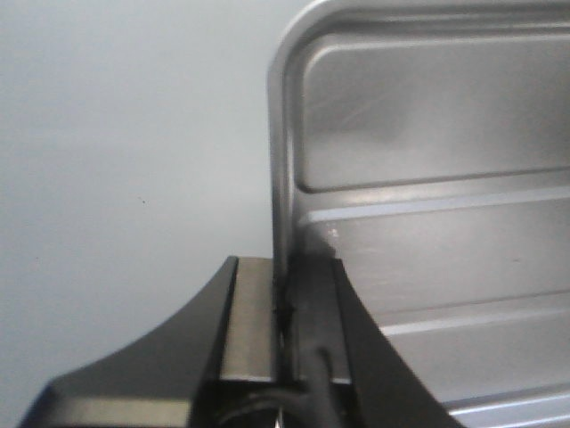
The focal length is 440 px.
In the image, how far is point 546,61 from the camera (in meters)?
0.116

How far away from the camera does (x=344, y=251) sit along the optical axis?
0.129 metres

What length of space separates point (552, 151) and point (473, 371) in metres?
0.081

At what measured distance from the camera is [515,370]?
0.517ft

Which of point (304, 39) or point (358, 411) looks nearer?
point (358, 411)

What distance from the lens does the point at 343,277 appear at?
4.23 inches

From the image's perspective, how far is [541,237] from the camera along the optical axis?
0.448ft

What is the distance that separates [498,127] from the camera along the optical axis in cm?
12.1

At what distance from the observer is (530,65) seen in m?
0.116

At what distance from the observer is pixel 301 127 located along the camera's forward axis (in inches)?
4.31

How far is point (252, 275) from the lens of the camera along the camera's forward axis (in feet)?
0.357

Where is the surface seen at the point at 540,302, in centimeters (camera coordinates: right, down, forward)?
(8.9, 3.7, 14.8)

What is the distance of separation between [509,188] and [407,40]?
5.6cm

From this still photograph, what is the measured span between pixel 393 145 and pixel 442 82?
20 millimetres

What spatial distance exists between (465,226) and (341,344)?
0.224 feet

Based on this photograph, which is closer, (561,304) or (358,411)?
(358,411)

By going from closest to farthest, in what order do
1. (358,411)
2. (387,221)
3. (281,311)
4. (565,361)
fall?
(358,411) < (281,311) < (387,221) < (565,361)

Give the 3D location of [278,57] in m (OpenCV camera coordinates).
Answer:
(0.000, -0.030, 0.097)

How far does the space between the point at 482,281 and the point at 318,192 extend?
0.066 m

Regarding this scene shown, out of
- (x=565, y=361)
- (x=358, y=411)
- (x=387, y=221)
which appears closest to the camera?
(x=358, y=411)

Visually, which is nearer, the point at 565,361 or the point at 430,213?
the point at 430,213

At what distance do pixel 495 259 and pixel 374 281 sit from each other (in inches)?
1.52

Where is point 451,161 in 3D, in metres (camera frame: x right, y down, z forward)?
(0.050, -0.009, 0.124)
